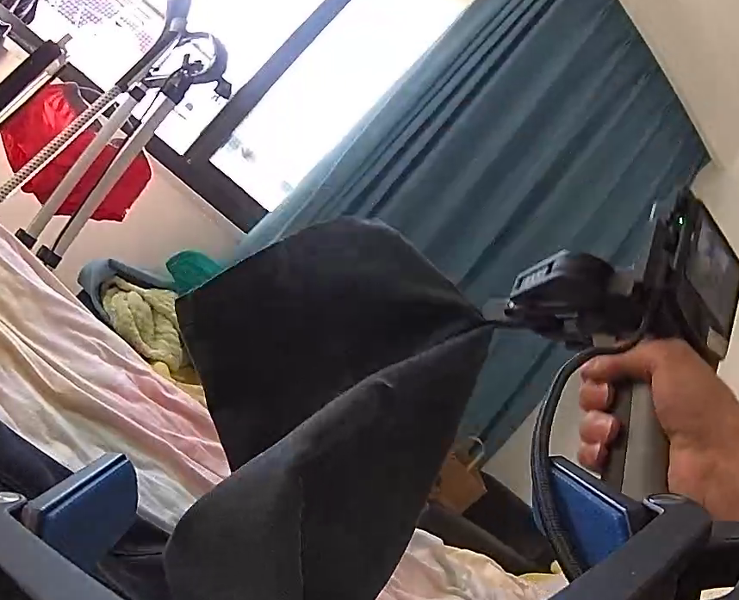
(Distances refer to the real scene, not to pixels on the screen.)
* **distance the spot at pixel (592, 33) to the spot at pixel (238, 114):** 1.4 metres
* **distance the spot at pixel (398, 52) to the spot at pixel (6, 253):** 1.8 metres
* **distance the spot at pixel (654, 2) to the spot at pixel (518, 357):** 1.5 metres
* **the spot at pixel (6, 253) depth value:** 0.6 metres
